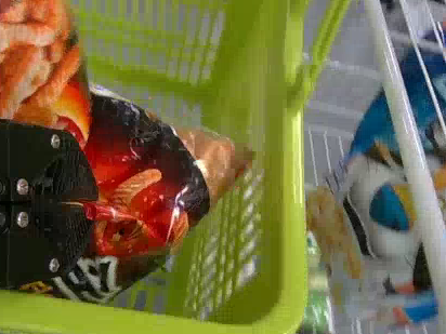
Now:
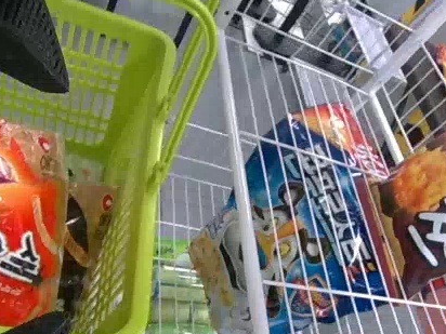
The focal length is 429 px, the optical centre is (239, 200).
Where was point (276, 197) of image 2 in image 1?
[424, 137]
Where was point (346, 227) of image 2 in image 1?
out of view
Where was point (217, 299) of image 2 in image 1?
[340, 269]
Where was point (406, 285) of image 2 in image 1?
out of view
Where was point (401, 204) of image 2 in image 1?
out of view
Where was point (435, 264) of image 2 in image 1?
out of view
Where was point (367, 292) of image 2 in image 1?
out of view
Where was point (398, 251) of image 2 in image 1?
out of view
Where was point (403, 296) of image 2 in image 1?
out of view
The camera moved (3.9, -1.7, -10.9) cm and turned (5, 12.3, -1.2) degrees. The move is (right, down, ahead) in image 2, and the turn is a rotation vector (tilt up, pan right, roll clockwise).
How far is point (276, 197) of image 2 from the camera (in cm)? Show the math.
Same point in image 1: (424, 137)
Lens distortion: small
Without the rotation = (424, 137) rotated by (-5, -12.3, 1.2) degrees = (322, 180)
Parallax in x = 322 - 276 = 46 px
Pixels from centre = 322 - 239 = 83 px
Depth = (focal length * move right - pixels from centre * move ahead) / parallax = (429 * 3.9 - 83 * (-10.9)) / 46 = (1673.1 - (-904.7)) / 46 = 2577.8 / 46 = 56.0 cm
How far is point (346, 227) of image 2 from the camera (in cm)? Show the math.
Same point in image 1: out of view, so can't triangulate
Depth ~ 49.3 cm
